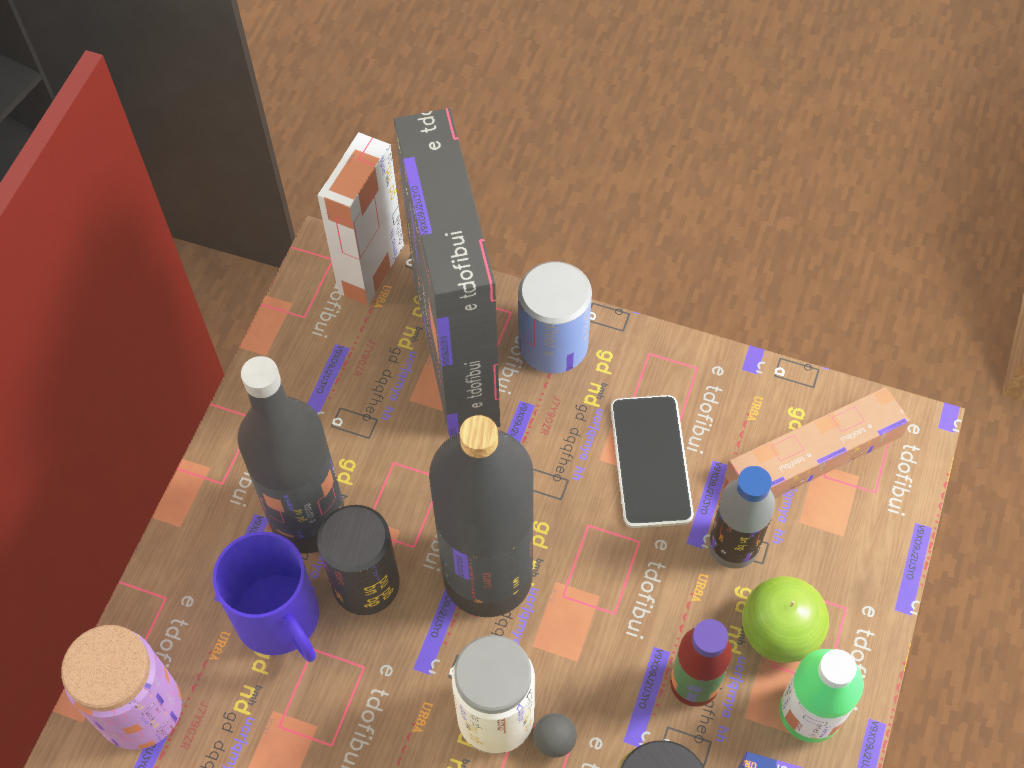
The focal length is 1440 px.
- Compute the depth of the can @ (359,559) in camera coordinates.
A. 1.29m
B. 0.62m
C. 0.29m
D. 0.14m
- A
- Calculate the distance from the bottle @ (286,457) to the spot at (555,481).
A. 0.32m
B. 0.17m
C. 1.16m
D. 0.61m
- A
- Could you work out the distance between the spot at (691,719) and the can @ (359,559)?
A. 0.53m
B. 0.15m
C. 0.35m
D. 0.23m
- C
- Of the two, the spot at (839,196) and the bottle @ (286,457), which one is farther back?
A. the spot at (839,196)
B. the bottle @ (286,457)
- A
